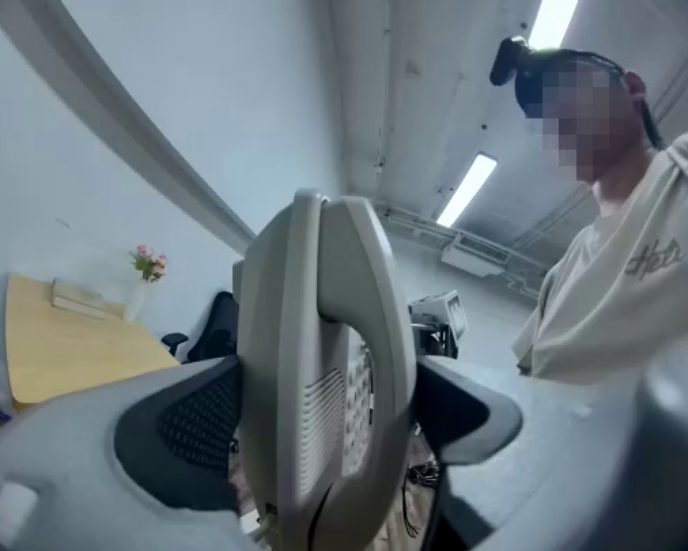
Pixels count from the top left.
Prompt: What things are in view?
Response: telephone, gripper, person, table, book, vase of flowers, chair, ceiling lights

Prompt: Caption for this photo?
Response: Gripper holding a corded desk telephone

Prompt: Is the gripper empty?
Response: No, it is holding a telephone.

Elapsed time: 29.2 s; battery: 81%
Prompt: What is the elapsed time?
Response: 29.2 s

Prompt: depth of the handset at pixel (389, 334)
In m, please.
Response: 0.09

